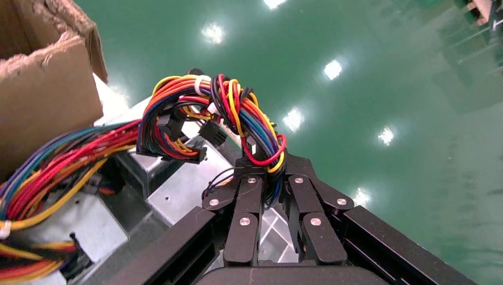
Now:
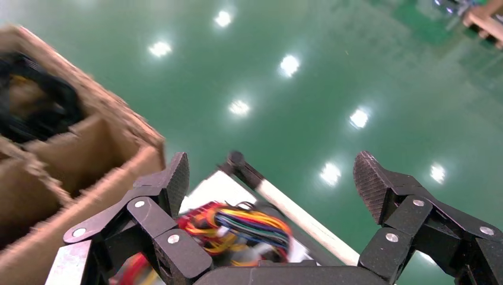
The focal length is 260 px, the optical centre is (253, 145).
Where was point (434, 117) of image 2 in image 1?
[402, 82]
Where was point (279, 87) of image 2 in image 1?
[260, 18]
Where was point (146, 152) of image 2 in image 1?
[67, 41]
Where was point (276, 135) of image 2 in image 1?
[247, 70]
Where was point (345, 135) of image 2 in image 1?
[316, 84]
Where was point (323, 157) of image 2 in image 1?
[290, 101]
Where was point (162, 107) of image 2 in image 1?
[120, 12]
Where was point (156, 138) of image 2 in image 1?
[86, 24]
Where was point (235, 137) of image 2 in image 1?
[203, 64]
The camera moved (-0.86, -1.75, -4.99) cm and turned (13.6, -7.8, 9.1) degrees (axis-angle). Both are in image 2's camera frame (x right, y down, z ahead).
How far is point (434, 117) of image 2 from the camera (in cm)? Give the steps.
In image 1: (402, 82)
Lens distortion: small
Corrected for the turn = (402, 82) rotated by (-13.6, 7.8, -9.1) degrees = (438, 115)
Disparity in x = 438 − 434 = 4 px, too small to triangulate
Depth ≈ 219.5 cm
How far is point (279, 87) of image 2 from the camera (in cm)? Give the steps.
In image 1: (260, 18)
Lens distortion: small
Corrected for the turn = (260, 18) rotated by (-13.6, 7.8, -9.1) degrees = (280, 85)
Disparity in y = 85 − 87 = -2 px, too small to triangulate
Depth ≈ 185.0 cm
